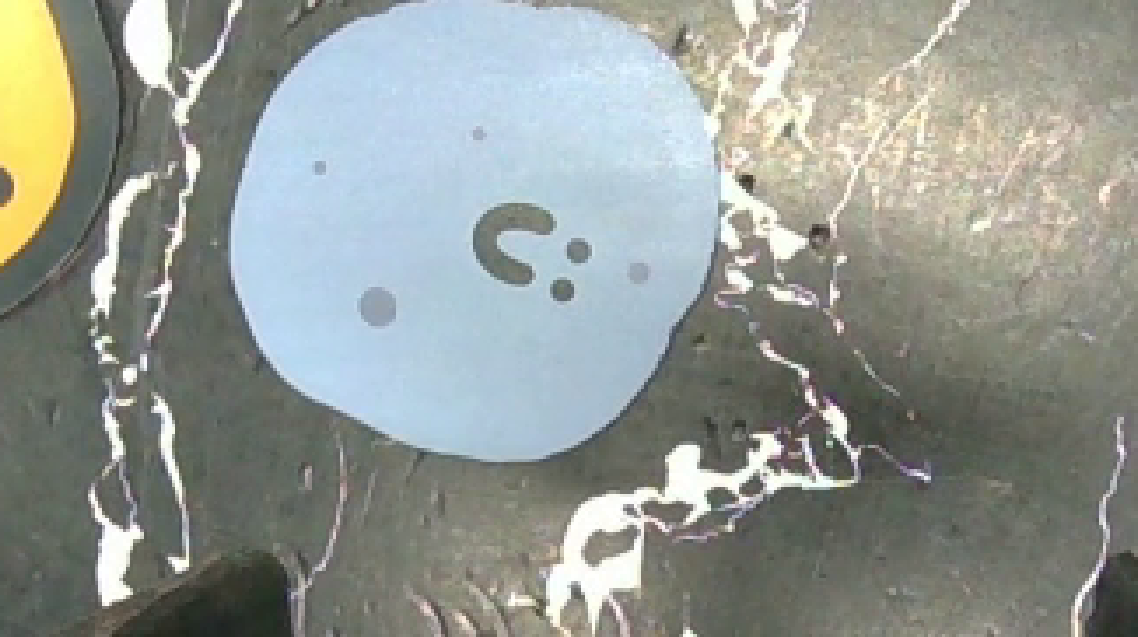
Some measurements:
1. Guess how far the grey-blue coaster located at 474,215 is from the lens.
0.246 m
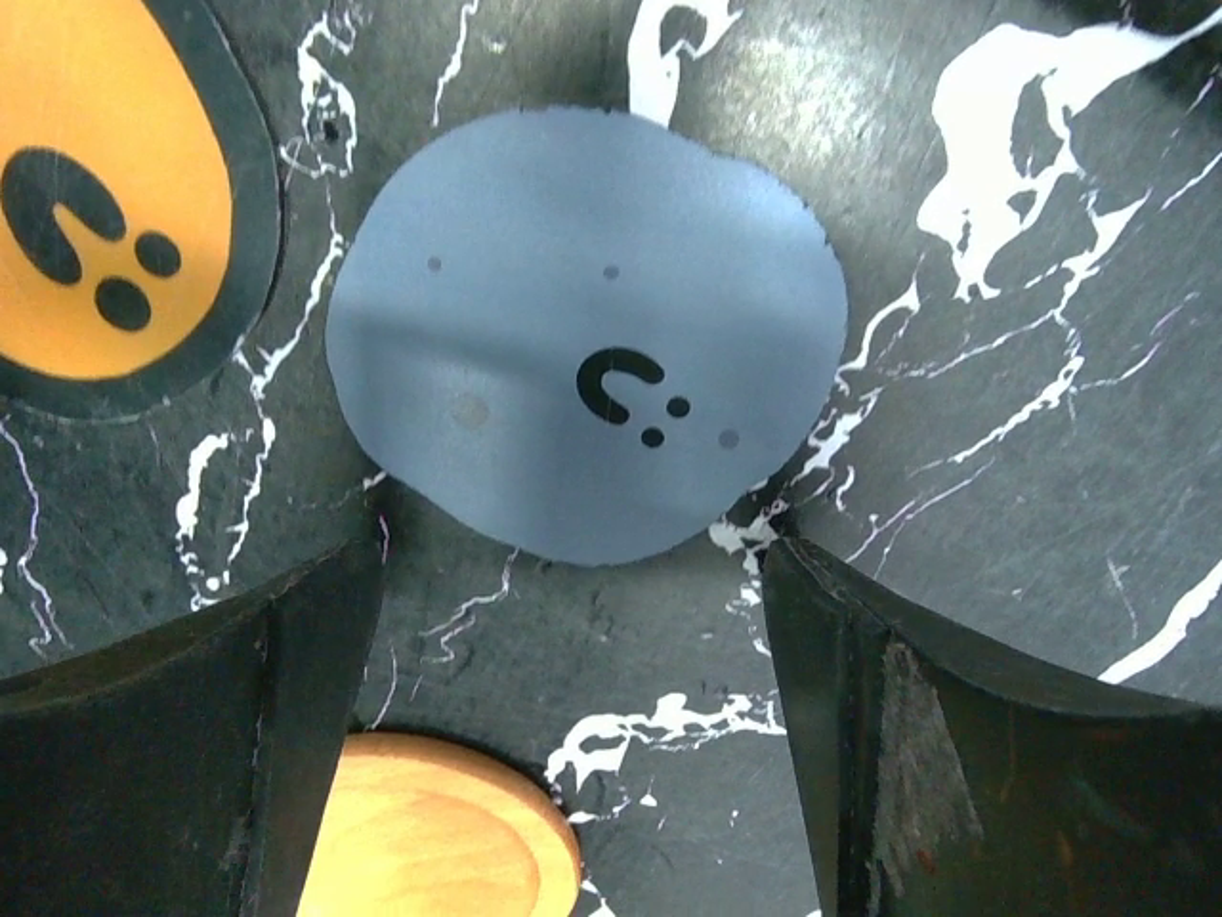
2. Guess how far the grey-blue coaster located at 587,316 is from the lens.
0.129 m
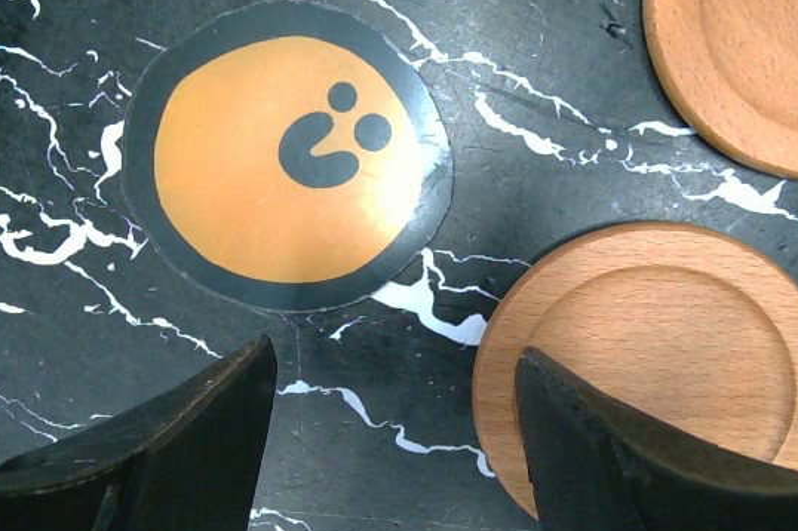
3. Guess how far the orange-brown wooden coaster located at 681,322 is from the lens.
0.146 m
